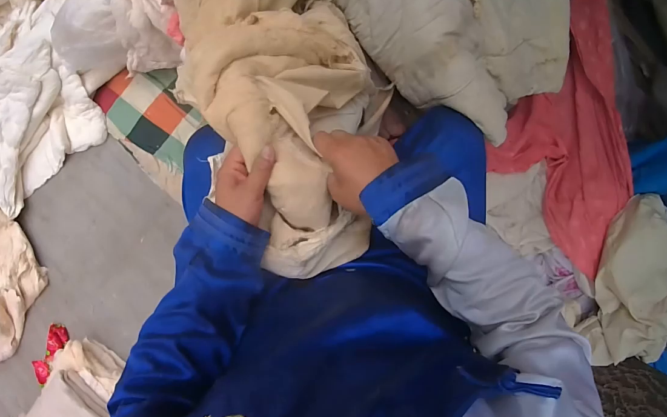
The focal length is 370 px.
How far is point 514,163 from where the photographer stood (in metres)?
0.969

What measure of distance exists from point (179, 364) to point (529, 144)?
3.322 feet

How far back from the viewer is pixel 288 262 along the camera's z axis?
49.5 centimetres

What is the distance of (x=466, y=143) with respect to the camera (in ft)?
2.017

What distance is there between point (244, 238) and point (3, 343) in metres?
1.403

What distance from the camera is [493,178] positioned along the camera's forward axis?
1.003 metres

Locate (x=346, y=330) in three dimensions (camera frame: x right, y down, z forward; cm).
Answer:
(1.7, 12.5, 37.5)

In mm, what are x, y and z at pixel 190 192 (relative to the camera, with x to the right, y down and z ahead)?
(-239, -27, 591)

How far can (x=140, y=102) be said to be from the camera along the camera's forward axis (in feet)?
3.246

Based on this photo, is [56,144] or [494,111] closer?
[494,111]

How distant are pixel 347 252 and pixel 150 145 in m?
0.770

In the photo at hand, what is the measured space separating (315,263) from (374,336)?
0.560 feet

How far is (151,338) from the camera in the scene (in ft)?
1.294

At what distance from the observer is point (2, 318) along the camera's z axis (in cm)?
95.5

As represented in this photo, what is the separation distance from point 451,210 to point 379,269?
0.204 m

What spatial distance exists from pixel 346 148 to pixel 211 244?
0.647ft

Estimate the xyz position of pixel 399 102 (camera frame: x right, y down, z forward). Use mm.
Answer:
(171, -254, 882)

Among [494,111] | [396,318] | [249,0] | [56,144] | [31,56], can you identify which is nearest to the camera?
[396,318]

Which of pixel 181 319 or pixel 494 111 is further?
pixel 494 111

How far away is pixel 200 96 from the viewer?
1.482 feet

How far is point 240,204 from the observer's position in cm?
43.1

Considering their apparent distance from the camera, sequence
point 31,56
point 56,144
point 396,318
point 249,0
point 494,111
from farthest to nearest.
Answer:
1. point 56,144
2. point 31,56
3. point 494,111
4. point 249,0
5. point 396,318
